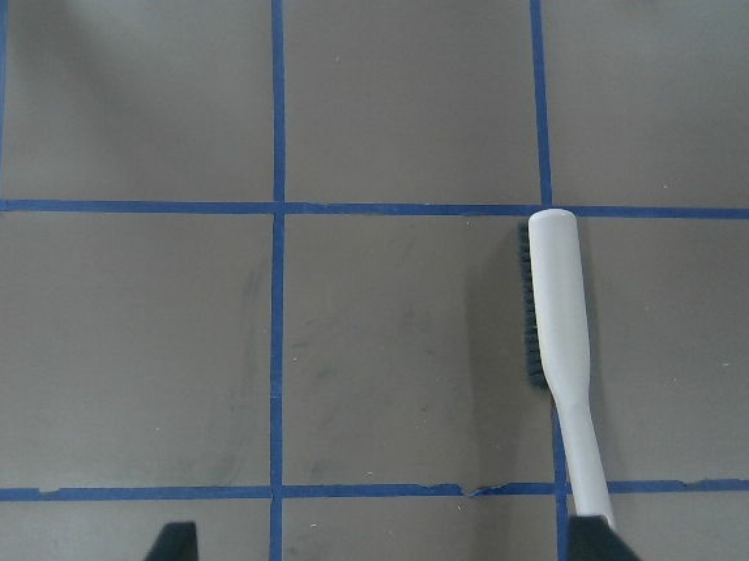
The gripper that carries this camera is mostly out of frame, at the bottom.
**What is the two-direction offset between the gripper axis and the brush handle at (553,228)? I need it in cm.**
Right: 16.1 cm and up: 9.5 cm

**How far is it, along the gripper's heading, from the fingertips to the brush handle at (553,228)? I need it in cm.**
32.9 cm

